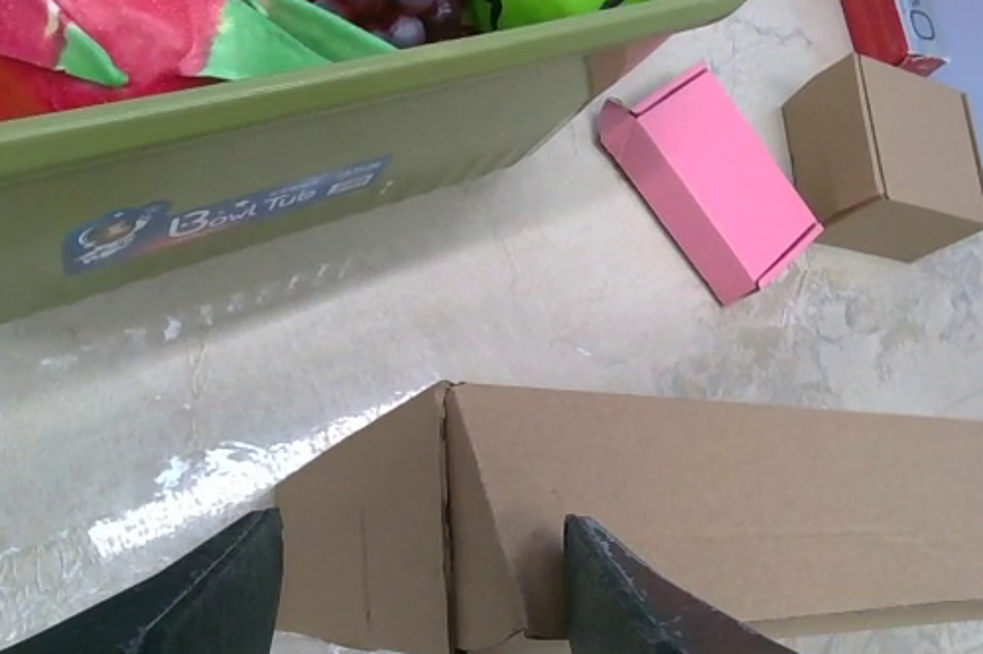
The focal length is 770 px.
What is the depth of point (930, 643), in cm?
47.3
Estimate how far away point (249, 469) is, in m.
0.33
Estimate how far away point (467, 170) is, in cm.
36.4
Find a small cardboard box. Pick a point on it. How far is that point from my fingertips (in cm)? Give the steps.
Where the fingertips would meet: pixel (419, 529), depth ≈ 14.8 cm
Small cardboard box: pixel (885, 144), depth ≈ 47.0 cm
Forward = object depth − fingertip depth = 47.0 − 14.8 = 32.2 cm
Right of the fingertips ≈ 27.0 cm
Down from the fingertips ≈ -18.4 cm
Distance = √(forward² + right² + down²) = √(32.2² + 27.0² + (-18.4)²) = 45.9 cm
